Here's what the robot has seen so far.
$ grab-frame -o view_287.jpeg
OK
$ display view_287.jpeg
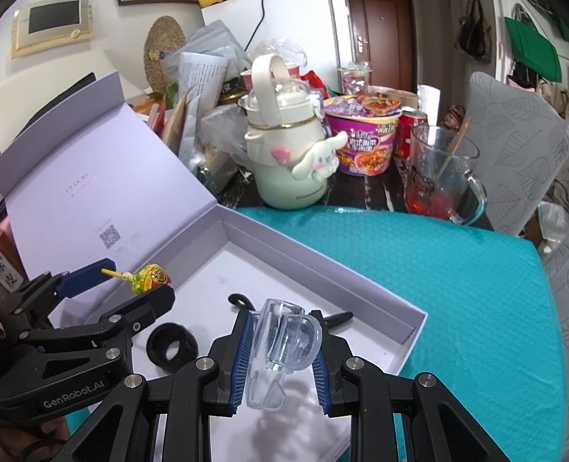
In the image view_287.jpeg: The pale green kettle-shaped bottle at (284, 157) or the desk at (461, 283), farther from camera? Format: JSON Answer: {"result": "pale green kettle-shaped bottle"}
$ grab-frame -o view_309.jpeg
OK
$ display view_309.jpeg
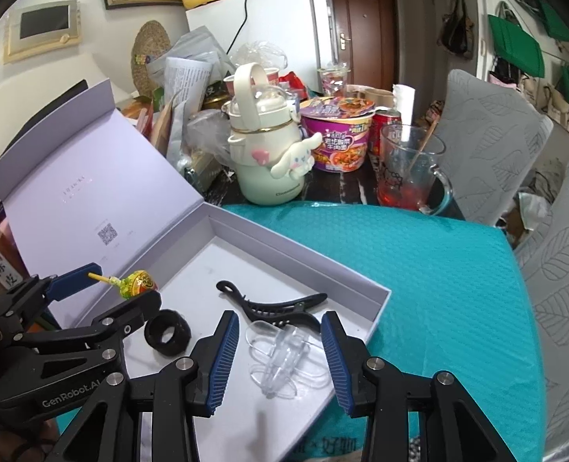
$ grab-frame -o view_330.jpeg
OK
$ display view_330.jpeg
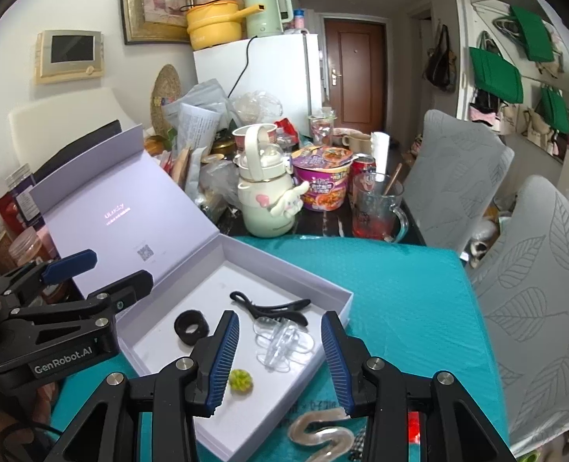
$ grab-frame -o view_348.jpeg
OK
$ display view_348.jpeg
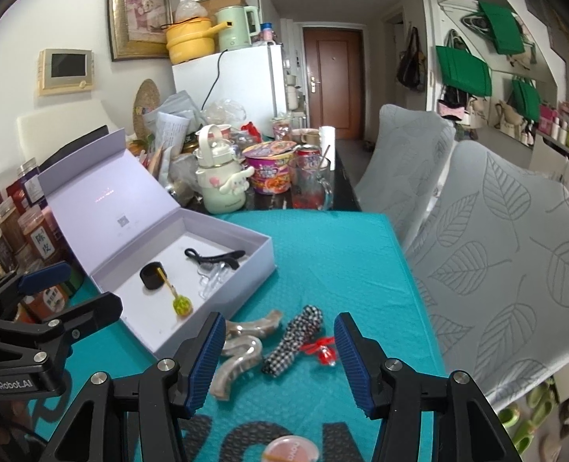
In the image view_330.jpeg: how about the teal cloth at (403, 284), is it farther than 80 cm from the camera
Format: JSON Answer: {"result": false}
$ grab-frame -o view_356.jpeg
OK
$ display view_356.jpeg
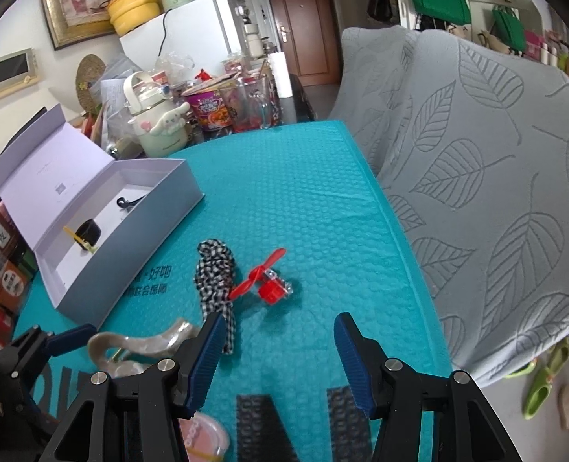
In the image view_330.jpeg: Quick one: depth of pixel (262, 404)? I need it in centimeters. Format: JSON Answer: {"result_cm": 20.9}
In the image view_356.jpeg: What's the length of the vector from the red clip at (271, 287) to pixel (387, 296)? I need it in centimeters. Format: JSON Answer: {"result_cm": 8.4}
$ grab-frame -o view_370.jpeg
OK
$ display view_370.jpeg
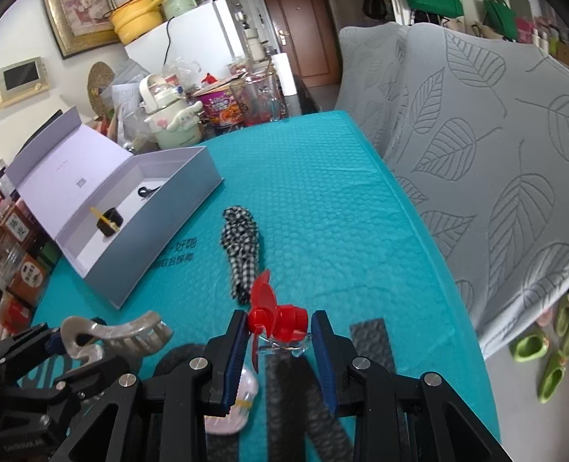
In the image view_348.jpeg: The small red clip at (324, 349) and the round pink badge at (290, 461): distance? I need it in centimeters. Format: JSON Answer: {"result_cm": 12.2}
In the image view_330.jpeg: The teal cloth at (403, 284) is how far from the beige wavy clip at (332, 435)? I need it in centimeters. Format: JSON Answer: {"result_cm": 23.3}
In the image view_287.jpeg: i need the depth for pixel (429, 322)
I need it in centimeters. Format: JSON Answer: {"result_cm": 17.5}
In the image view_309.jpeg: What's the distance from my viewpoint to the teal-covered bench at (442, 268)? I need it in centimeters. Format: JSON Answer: {"result_cm": 22.3}
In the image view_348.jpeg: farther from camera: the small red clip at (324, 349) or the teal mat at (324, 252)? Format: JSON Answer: {"result": "teal mat"}
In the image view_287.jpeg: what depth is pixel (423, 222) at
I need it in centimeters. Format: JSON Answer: {"result_cm": 24.5}
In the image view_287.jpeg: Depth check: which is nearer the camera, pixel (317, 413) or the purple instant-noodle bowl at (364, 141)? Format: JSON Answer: {"result": "pixel (317, 413)"}
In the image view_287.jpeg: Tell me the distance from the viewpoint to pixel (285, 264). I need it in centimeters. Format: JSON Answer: {"result_cm": 21.9}
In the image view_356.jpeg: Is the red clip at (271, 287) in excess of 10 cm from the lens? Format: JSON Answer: {"result": true}
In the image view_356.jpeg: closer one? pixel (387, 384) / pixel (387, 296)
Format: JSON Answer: {"result": "pixel (387, 384)"}
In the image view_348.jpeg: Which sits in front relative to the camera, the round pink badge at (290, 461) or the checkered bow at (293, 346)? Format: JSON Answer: {"result": "round pink badge"}
